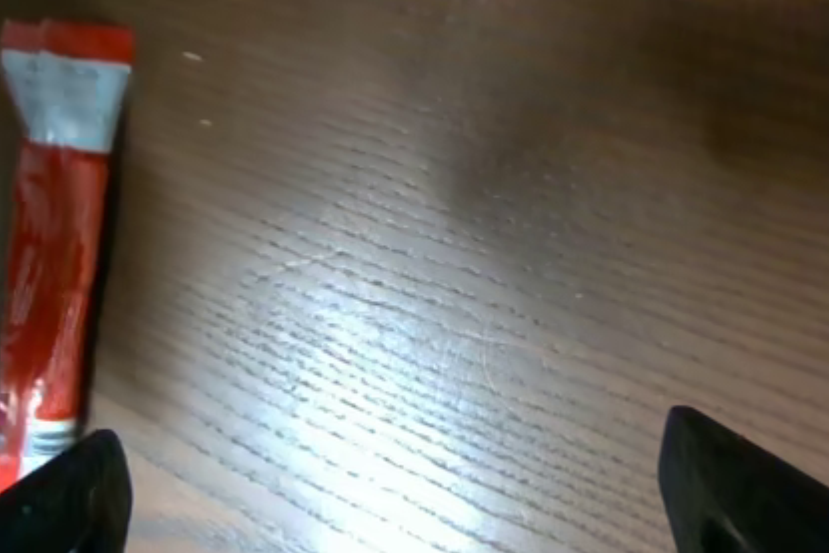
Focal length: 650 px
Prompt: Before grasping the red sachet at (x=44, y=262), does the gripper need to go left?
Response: yes

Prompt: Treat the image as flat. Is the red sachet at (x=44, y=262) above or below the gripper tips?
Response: In the image, the red sachet at (x=44, y=262) is above the gripper tips.

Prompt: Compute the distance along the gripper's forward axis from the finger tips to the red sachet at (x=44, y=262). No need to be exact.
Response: About 9 centimetres, forward only.

